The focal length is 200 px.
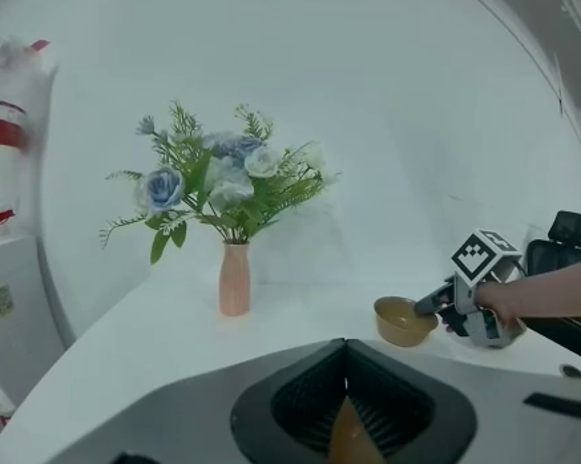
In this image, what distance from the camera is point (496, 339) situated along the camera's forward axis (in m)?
0.16

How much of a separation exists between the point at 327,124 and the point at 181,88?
14.01 inches

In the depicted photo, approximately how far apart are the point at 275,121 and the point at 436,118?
48.2cm

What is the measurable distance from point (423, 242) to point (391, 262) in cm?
13.0

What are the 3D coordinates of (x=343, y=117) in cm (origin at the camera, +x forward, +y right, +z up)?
(44.8, 11.9, 28.7)

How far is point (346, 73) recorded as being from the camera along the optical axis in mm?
426

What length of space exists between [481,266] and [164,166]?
38.5 centimetres

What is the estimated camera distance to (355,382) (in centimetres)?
8.2

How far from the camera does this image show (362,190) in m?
0.48

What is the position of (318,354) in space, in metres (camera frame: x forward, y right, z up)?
(0.084, 0.011, -0.057)

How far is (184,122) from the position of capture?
244 mm

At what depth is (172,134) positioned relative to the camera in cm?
23.9

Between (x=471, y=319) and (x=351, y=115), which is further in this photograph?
(x=351, y=115)

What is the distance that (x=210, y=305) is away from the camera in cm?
38.5

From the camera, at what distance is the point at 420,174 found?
19.30 inches

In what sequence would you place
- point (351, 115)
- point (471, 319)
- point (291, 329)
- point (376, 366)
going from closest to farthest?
1. point (376, 366)
2. point (471, 319)
3. point (291, 329)
4. point (351, 115)

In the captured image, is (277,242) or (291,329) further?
(277,242)

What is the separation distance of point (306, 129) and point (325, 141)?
0.172 feet

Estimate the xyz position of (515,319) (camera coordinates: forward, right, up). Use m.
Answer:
(0.146, 0.290, -0.121)

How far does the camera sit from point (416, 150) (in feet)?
1.56

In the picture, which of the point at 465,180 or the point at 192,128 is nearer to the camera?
the point at 192,128

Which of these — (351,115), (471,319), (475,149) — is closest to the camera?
(471,319)

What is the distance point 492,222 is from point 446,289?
26.07 inches
